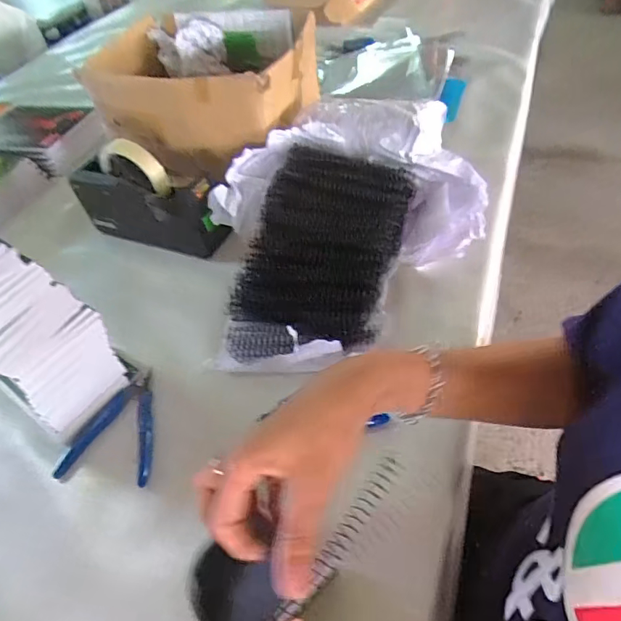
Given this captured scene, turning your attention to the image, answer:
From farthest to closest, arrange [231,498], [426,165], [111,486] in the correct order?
[426,165] > [111,486] > [231,498]

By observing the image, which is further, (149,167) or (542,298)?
(542,298)

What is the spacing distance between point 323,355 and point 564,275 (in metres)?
1.354

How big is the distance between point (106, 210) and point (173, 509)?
395 mm

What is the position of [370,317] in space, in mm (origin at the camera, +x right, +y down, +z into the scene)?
(61, 7, 471)

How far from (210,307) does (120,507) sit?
221 mm

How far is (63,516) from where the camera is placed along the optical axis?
0.392m

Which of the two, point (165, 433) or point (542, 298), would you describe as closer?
point (165, 433)

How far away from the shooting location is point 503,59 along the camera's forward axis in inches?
33.79

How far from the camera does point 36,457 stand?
42.9 cm

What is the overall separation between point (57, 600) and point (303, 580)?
0.230 meters

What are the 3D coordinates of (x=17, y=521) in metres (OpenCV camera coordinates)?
(-0.250, 0.181, 0.392)

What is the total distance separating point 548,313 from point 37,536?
4.738 feet

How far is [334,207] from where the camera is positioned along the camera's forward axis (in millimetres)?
531

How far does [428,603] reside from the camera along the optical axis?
329 mm

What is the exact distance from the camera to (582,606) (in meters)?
0.244

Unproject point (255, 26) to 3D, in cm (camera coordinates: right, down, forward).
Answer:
(-8.7, -44.3, 71.6)

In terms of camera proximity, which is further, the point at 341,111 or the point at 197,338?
the point at 341,111

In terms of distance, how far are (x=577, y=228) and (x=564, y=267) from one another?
0.199 m

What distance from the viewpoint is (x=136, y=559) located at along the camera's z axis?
0.367 meters

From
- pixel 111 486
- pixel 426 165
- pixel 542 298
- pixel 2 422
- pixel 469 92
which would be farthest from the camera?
pixel 542 298

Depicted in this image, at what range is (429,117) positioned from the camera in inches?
22.11

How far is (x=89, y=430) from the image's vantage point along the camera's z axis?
1.447 ft
